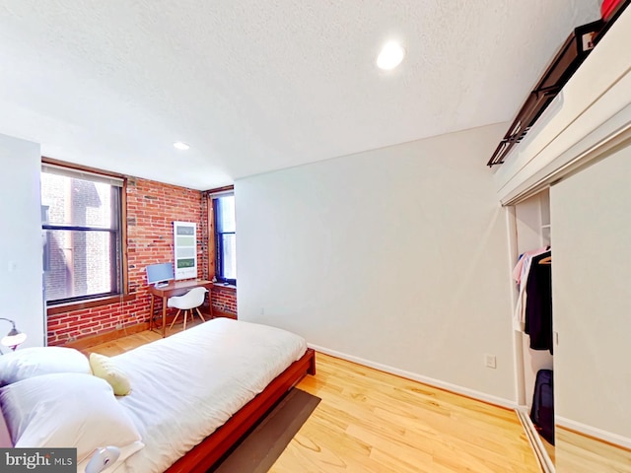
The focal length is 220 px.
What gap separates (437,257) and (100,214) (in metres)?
4.74

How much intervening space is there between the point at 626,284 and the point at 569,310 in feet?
1.29

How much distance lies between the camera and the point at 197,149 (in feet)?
8.36

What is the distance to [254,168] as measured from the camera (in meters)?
3.22

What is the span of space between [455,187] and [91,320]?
5057 mm

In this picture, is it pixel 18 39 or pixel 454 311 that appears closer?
pixel 18 39

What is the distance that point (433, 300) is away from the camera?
2.22 m

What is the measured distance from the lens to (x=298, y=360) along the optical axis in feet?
7.34

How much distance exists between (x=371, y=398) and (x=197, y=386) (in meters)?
1.50

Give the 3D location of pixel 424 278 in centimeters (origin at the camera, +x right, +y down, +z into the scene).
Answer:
(112, 43, 226)

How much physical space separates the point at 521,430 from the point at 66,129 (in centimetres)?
473

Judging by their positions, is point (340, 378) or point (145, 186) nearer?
point (340, 378)

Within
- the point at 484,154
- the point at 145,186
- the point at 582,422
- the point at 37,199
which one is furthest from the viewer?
the point at 145,186

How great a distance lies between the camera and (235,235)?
4.01 metres

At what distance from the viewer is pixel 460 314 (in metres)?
2.09

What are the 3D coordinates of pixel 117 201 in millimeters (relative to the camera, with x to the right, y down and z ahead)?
(-3206, -568, 3557)

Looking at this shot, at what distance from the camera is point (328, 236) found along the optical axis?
2852mm

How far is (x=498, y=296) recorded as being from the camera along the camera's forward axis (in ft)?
6.40

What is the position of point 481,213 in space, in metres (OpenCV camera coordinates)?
(1.52, -0.21, 2.01)

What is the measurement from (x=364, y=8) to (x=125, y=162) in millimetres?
3407

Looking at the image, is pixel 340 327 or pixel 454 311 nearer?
pixel 454 311

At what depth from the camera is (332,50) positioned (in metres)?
1.25

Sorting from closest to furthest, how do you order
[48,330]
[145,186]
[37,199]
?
[37,199] < [48,330] < [145,186]
